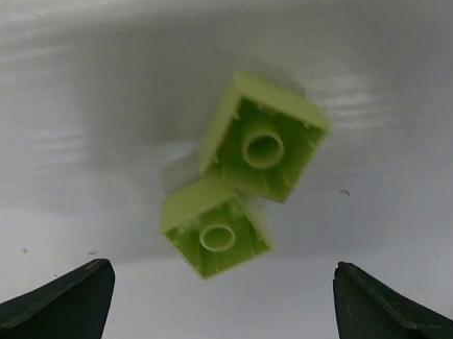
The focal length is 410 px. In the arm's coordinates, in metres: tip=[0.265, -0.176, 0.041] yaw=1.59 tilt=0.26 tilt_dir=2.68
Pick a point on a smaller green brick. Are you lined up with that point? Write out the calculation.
Smaller green brick: at (215, 237)
Going straight down, the gripper lands at: (213, 252)
Offset right in the picture ≈ 0.001 m
Offset up in the picture ≈ 0.006 m
Picture right, in the arm's axes = (cos(yaw), sin(yaw)) = (cos(1.59), sin(1.59)) = (-0.019, 1.000)
Picture up, in the arm's axes = (-sin(yaw), cos(yaw)) = (-1.000, -0.019)
Move = offset right × picture right + offset up × picture up = 0.001 × (-0.019, 1.000) + 0.006 × (-1.000, -0.019) = (-0.006, 0.001) m
Goal = tip + move = (0.265, -0.176) + (-0.006, 0.001) = (0.259, -0.175) m
Distance to move = √((-0.006)² + 0.001²) = 0.006 m
Lined up (within 0.02 m)? 0.006 < 0.02, so yes
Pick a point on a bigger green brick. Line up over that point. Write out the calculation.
Bigger green brick: at (264, 150)
Going straight down, the gripper lands at: (213, 252)
Offset right in the picture ≈ 0.018 m
Offset up in the picture ≈ 0.042 m
Picture right, in the arm's axes = (cos(yaw), sin(yaw)) = (cos(1.59), sin(1.59)) = (-0.019, 1.000)
Picture up, in the arm's axes = (-sin(yaw), cos(yaw)) = (-1.000, -0.019)
Move = offset right × picture right + offset up × picture up = 0.018 × (-0.019, 1.000) + 0.042 × (-1.000, -0.019) = (-0.042, 0.017) m
Goal = tip + move = (0.265, -0.176) + (-0.042, 0.017) = (0.223, -0.159) m
Distance to move = √((-0.042)² + 0.017²) = 0.045 m
Already lined up (within 0.02 m)? 0.045 ≥ 0.02, so no
